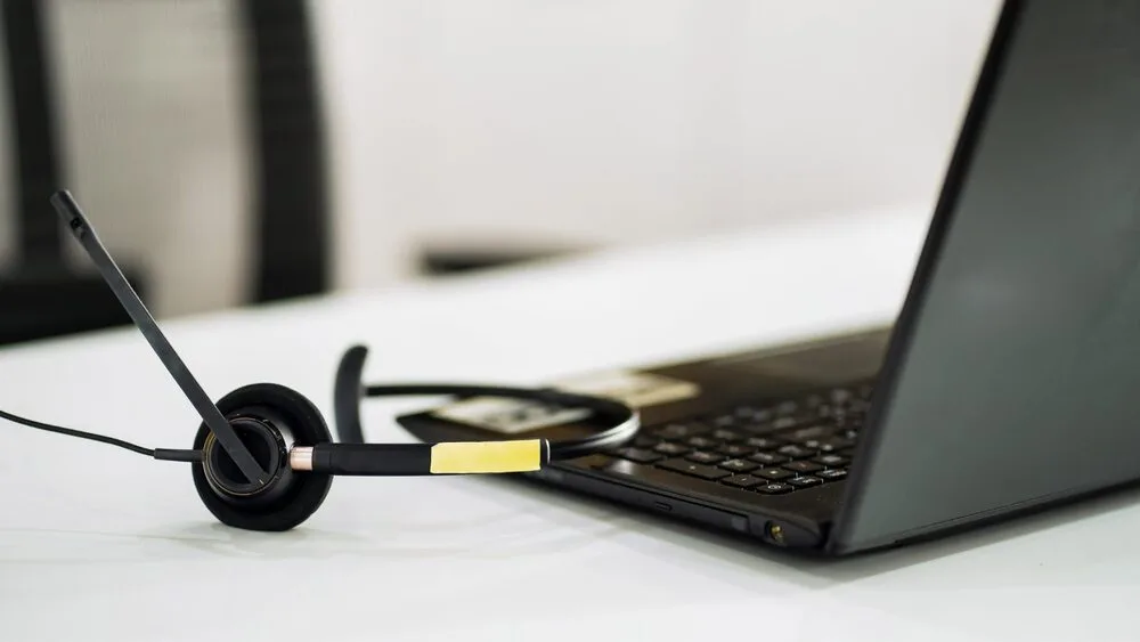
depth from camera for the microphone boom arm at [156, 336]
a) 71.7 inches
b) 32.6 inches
b
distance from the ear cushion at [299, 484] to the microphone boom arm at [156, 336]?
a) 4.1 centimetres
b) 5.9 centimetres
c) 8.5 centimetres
c
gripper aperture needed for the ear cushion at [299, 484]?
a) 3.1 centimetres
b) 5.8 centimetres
b
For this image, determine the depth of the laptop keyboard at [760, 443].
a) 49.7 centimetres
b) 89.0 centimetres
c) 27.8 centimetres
b
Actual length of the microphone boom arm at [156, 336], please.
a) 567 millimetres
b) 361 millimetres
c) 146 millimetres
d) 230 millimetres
c
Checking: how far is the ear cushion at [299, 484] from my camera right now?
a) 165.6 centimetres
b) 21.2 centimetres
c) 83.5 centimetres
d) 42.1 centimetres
c
